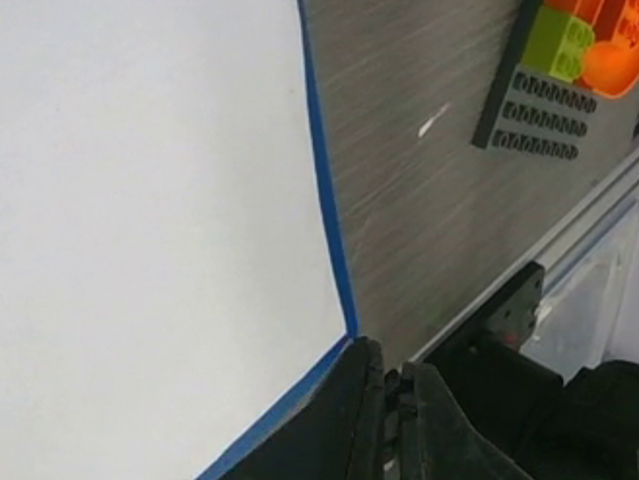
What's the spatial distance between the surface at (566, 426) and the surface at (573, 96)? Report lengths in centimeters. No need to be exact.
Approx. 20 cm

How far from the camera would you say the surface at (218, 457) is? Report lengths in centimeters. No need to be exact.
Approx. 38 cm

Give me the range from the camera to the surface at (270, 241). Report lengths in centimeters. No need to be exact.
Approx. 35 cm

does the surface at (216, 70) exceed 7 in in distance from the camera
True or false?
True

